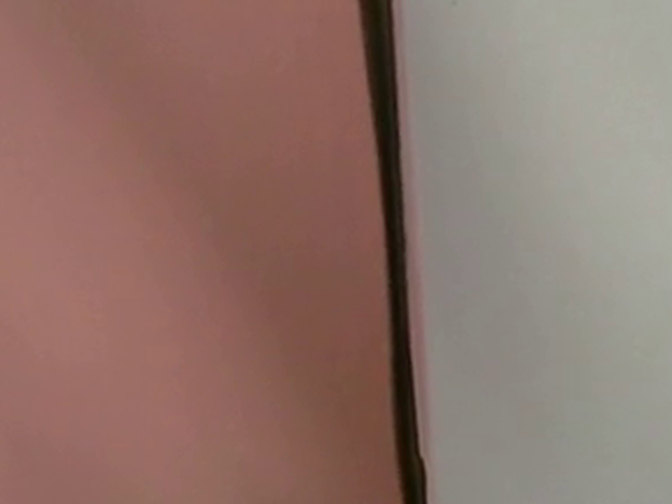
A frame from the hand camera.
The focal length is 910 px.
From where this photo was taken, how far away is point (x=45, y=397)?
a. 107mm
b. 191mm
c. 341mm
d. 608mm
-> b. 191mm
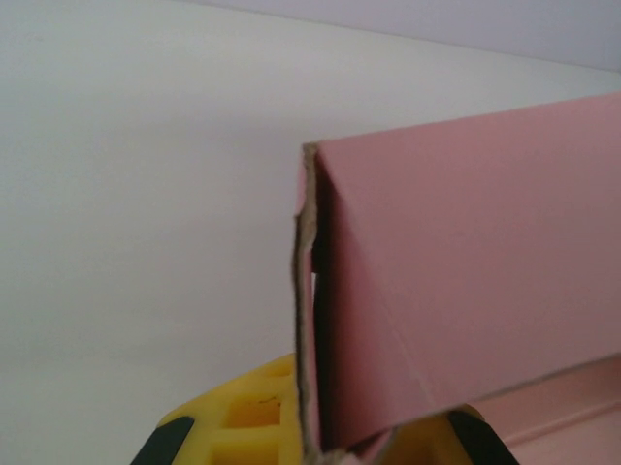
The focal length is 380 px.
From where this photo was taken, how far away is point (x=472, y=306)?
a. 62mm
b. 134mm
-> a. 62mm
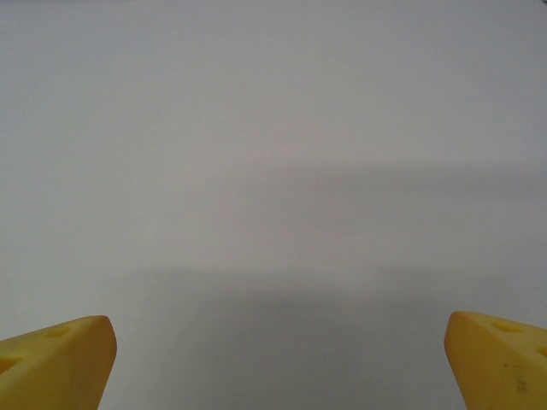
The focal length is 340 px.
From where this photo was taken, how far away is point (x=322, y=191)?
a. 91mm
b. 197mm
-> b. 197mm
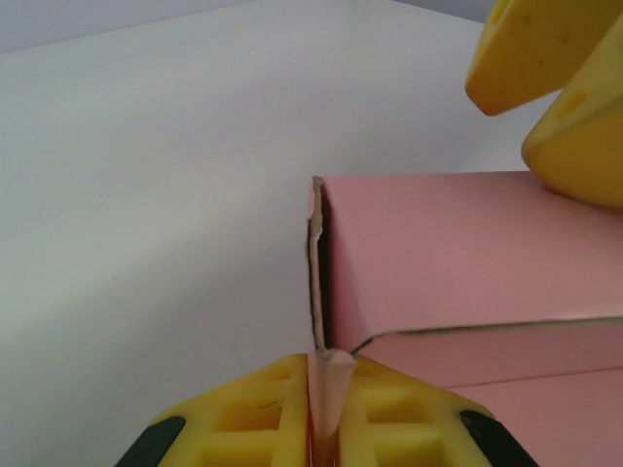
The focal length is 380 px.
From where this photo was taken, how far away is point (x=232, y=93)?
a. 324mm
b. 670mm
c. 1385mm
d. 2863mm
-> a. 324mm
